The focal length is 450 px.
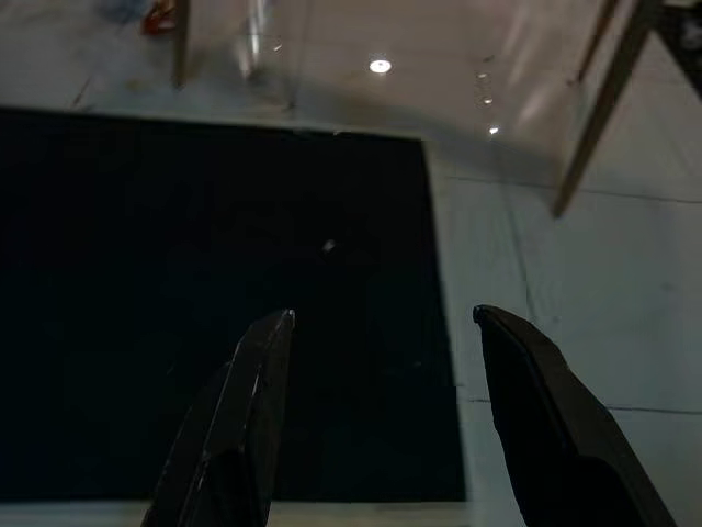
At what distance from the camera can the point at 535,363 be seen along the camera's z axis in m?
0.083

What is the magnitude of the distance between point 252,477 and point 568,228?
107.9 cm

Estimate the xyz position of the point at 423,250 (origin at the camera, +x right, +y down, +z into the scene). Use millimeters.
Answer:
(153, -15, 941)

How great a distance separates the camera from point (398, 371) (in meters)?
0.803

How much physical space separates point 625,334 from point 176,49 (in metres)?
1.189

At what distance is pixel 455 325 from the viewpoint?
33.81 inches

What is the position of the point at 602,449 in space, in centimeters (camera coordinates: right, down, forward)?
(3.8, 2.9, 6.7)

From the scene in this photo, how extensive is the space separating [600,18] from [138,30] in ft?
4.172

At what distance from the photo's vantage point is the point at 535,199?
1054mm

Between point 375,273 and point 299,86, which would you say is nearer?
point 375,273

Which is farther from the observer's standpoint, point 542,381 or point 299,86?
point 299,86

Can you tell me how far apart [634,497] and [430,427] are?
0.750 m

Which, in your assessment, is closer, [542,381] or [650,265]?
[542,381]

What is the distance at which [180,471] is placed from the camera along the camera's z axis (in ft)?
0.211

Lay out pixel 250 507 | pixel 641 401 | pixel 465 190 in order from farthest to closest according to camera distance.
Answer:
pixel 465 190, pixel 641 401, pixel 250 507

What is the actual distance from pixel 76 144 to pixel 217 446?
44.41 inches

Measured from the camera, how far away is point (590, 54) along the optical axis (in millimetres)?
1278

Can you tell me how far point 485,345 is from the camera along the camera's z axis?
106 millimetres

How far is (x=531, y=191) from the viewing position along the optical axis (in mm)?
1067

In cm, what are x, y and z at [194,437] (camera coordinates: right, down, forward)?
(-2.5, 2.8, 7.0)

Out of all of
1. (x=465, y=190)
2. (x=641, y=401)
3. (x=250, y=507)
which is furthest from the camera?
(x=465, y=190)

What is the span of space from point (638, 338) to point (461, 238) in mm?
397

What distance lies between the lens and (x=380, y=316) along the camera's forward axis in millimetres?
852
